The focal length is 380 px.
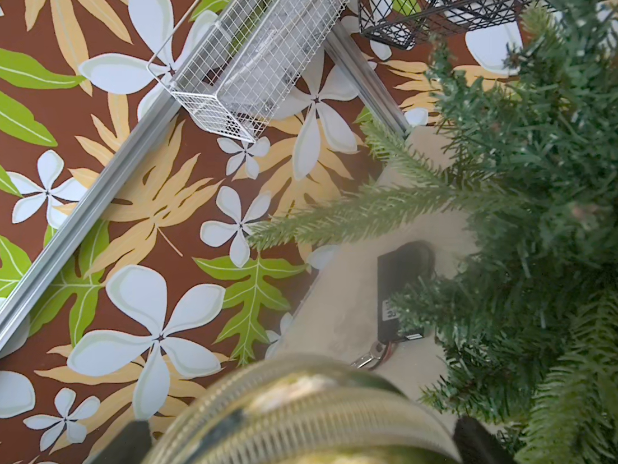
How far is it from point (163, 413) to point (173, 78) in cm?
54.4

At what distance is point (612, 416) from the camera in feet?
0.494

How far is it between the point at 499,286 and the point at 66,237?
0.557 metres

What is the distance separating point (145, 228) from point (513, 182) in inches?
21.81

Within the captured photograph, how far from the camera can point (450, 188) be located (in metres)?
0.200

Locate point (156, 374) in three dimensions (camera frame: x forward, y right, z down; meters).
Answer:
(0.663, -0.272, 0.236)

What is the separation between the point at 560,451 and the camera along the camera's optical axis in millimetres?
150

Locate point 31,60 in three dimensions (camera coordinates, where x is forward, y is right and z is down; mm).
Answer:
(481, -367, -211)

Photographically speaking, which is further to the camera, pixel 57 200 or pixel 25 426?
pixel 25 426

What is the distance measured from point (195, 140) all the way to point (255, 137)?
0.171 meters

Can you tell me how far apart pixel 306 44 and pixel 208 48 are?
0.533 ft

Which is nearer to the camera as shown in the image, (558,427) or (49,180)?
(558,427)

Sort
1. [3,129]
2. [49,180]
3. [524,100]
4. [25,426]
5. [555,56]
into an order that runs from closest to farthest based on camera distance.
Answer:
[555,56] → [524,100] → [3,129] → [49,180] → [25,426]

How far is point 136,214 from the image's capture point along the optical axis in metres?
0.591

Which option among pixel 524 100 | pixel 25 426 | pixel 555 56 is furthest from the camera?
pixel 25 426

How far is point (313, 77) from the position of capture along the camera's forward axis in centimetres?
72.7

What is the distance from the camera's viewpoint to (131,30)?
0.538 meters

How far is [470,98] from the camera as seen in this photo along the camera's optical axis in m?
0.173

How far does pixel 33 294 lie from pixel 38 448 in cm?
24.6

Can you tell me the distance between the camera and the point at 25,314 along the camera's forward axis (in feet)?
1.682

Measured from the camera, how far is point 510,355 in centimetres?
19.1

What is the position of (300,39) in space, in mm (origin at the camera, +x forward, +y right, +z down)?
(510, -13, -243)

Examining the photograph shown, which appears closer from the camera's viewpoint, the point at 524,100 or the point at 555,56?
the point at 555,56
